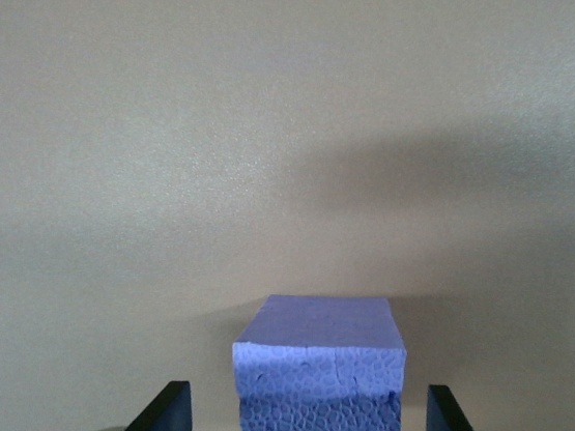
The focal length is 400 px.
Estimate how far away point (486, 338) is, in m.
0.201
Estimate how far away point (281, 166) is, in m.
0.187
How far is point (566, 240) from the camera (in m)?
0.190
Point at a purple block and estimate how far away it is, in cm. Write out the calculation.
Position in the image: (318, 362)
Endpoints: (238, 392), (398, 396)
Apparent span = √((398 - 238)² + (396 - 392)²) = 160 px
Physical span ≈ 5.7 cm
Distance from the camera = focal length · physical span / apparent span = 400 · 5.7 / 160 = 14.2 cm
